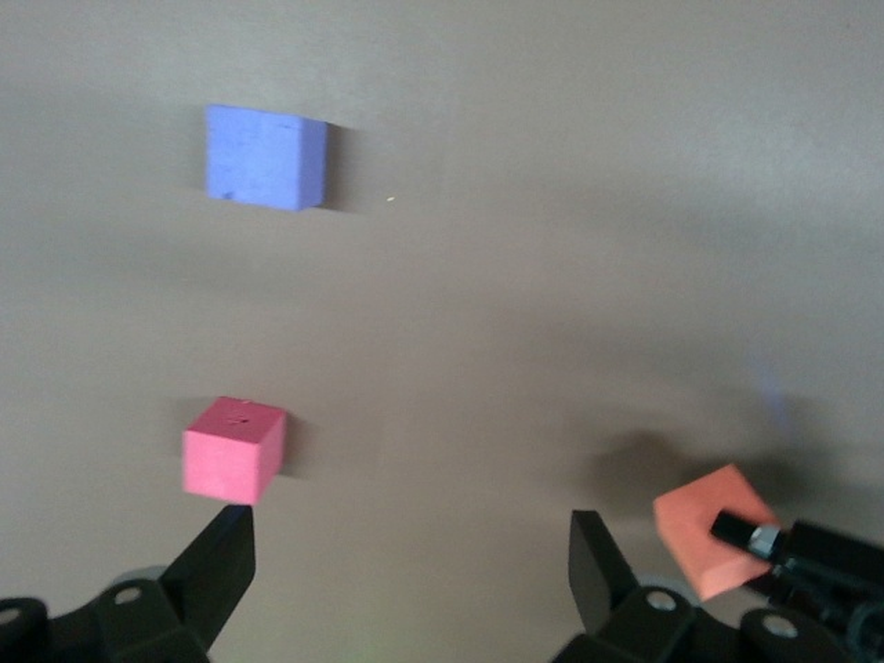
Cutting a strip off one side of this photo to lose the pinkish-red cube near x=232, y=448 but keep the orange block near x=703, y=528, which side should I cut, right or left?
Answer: left
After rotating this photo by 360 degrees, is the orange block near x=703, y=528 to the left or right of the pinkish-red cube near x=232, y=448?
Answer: right
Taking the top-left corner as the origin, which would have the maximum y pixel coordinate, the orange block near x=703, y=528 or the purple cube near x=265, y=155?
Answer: the orange block
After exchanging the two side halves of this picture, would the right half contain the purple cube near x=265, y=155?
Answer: yes
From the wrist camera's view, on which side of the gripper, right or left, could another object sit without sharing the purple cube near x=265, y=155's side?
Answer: right
